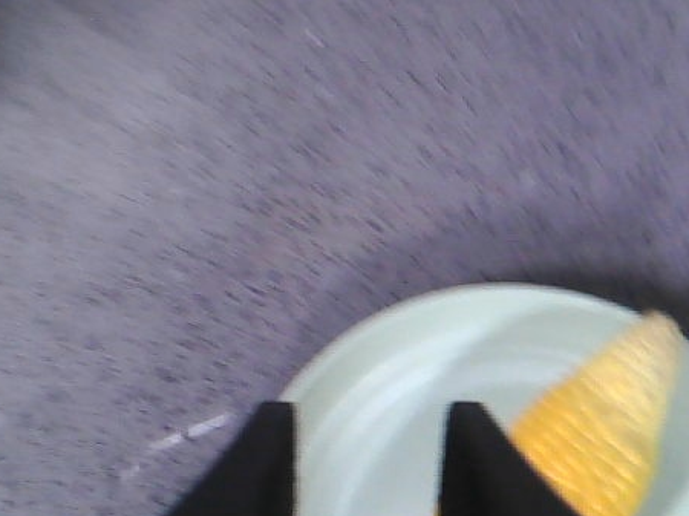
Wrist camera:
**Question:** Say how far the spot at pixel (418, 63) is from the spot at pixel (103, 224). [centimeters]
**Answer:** 15.2 cm

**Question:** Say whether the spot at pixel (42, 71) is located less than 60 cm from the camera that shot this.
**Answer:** yep

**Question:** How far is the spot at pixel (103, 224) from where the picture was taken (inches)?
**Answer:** 13.2 in

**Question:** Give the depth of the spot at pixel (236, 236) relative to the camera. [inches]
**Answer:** 12.1 in

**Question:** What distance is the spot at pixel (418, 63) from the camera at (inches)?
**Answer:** 11.5 in

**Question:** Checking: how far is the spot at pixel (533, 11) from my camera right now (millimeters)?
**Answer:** 279 mm

